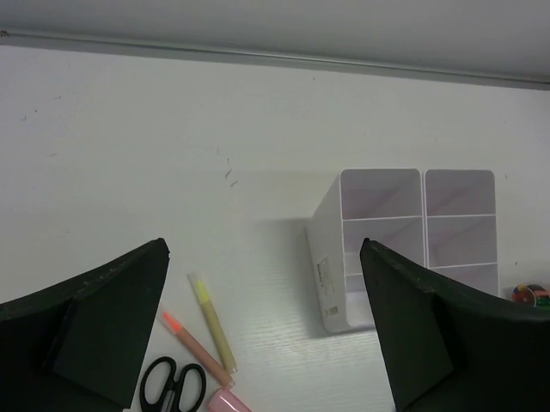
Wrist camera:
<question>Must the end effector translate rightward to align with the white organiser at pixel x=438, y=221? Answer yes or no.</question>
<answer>yes</answer>
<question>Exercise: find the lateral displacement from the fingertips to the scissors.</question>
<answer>left 9.9 cm</answer>
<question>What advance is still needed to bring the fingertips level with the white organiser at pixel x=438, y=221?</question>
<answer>13.9 cm</answer>
